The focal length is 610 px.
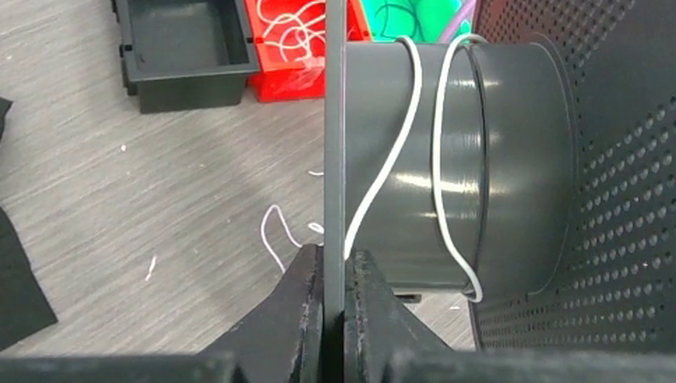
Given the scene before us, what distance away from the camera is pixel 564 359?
0.113 feet

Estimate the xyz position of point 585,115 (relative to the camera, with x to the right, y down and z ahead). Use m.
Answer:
(0.058, -0.018, 0.140)

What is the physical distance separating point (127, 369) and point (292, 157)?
600 mm

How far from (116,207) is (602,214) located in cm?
50.5

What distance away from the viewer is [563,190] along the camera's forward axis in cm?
14.7

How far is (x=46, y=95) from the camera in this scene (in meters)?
0.587

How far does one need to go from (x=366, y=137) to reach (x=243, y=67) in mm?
441

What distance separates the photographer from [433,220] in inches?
5.96

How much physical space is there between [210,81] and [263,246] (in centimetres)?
16.6

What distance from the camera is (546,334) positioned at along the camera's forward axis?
0.513ft

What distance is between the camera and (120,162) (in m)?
0.580

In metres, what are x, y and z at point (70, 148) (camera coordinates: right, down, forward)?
(-0.254, -0.041, 0.572)

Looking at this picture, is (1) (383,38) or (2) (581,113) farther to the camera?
(1) (383,38)

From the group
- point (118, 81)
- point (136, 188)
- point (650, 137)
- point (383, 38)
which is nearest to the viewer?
point (650, 137)

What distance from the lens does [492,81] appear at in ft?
0.501

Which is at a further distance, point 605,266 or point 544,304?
point 544,304

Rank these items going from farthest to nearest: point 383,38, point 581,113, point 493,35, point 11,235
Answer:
point 383,38
point 11,235
point 493,35
point 581,113

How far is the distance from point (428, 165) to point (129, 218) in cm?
46.7

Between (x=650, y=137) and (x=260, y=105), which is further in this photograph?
(x=260, y=105)

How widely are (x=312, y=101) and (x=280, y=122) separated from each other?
0.047 m

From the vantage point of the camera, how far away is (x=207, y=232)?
0.576m

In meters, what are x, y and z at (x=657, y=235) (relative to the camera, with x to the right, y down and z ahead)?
(0.060, 0.008, 0.112)

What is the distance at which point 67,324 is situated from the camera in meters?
0.512
